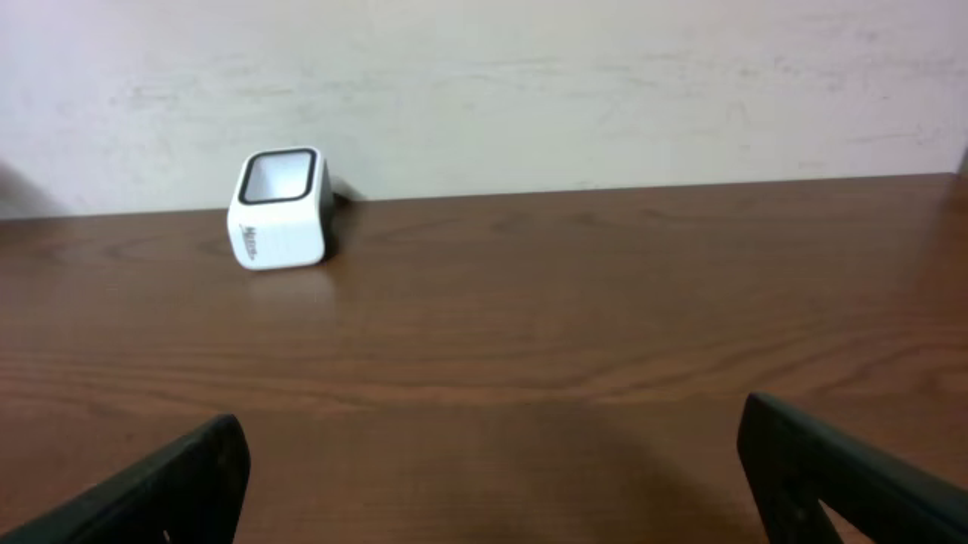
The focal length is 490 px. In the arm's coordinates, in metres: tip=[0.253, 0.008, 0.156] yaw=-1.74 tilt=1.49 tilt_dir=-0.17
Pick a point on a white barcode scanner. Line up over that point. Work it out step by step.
White barcode scanner: pixel (280, 209)
Where the gripper would land: below the picture
Error right in the picture ~ -0.195 m
Error up in the picture ~ 0.366 m
Picture right, in the arm's axes = (cos(yaw), sin(yaw)) = (cos(-1.74), sin(-1.74)) = (-0.168, -0.986)
Picture up, in the arm's axes = (-sin(yaw), cos(yaw)) = (0.986, -0.168)
Move = error right * picture right + error up * picture up = -0.195 * (-0.168, -0.986) + 0.366 * (0.986, -0.168) = (0.394, 0.131) m
Goal = tip + move = (0.253, 0.008) + (0.394, 0.131) = (0.647, 0.139) m
Distance to move = sqrt(0.394**2 + 0.131**2) = 0.415 m
Lined up to begin with (within 0.02 m)? 0.415 >= 0.02, so no
